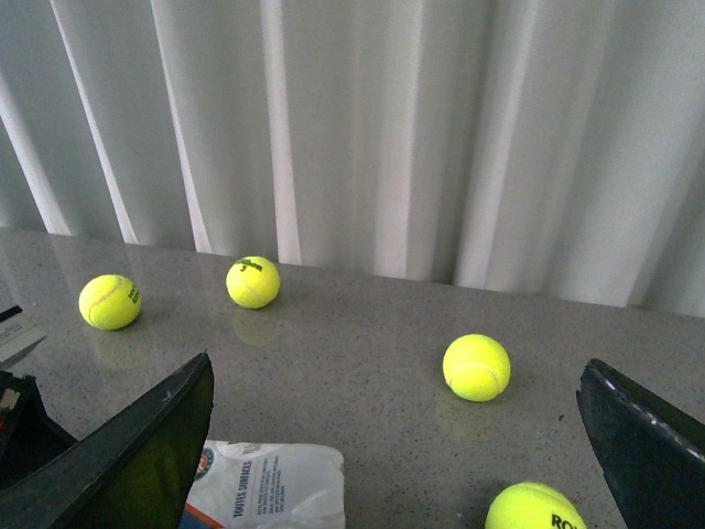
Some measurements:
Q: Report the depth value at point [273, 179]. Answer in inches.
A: 24.5 inches
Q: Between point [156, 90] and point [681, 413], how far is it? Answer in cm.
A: 66.4 centimetres
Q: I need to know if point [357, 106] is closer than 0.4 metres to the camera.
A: no
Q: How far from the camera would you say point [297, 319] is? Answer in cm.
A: 57.8 centimetres
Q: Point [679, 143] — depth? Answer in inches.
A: 19.7 inches
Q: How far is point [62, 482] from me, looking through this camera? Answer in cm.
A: 6.3 centimetres
